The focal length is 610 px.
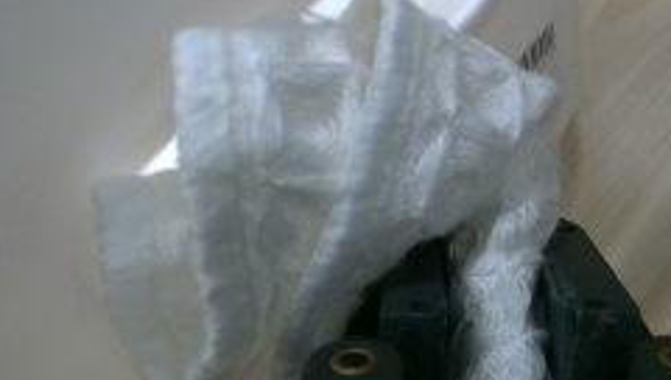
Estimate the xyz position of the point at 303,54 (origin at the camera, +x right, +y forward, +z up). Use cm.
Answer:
(-0.4, 8.2, 1.8)

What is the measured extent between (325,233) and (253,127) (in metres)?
0.017

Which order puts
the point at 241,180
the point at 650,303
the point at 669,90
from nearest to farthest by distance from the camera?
the point at 241,180
the point at 650,303
the point at 669,90

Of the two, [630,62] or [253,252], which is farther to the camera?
[630,62]

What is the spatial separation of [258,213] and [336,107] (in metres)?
0.017

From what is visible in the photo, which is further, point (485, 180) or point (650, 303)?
point (650, 303)

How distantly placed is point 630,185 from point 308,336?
0.127m

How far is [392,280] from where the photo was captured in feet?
0.274

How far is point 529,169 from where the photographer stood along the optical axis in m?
0.090

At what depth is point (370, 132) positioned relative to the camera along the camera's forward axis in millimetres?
79

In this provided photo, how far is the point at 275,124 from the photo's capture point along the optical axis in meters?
0.079

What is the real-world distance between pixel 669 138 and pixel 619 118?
17 mm

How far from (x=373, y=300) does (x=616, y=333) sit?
0.035m

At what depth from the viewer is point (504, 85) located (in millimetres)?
88

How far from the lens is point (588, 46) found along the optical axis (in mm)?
201

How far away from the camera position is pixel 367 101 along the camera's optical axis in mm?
80

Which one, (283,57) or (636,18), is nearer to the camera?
(283,57)

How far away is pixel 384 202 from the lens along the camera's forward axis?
82 millimetres

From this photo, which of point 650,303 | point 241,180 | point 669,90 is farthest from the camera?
point 669,90

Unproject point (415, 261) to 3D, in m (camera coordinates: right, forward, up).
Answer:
(0.012, 0.088, -0.010)

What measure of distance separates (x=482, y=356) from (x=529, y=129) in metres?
0.035

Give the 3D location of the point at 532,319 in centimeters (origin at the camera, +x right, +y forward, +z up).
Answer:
(2.8, 8.1, -1.8)

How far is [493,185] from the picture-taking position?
89 mm
